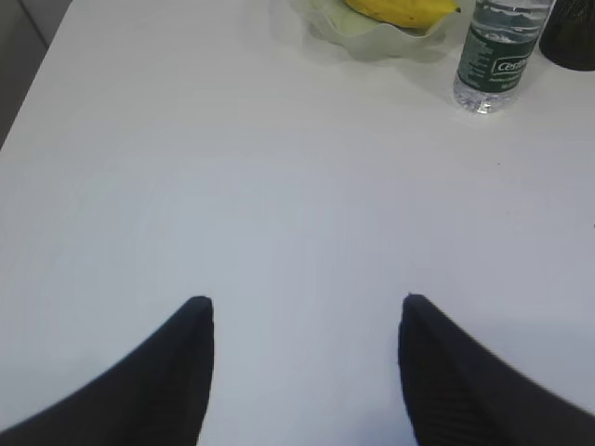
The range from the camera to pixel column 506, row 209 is 39.9 centimeters.
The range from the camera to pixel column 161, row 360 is 8.6 centimeters.
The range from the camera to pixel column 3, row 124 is 67.6 centimeters.
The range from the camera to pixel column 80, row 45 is 57.8 centimeters.
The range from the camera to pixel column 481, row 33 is 41.0 centimeters.
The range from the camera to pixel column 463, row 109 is 47.4 centimeters.
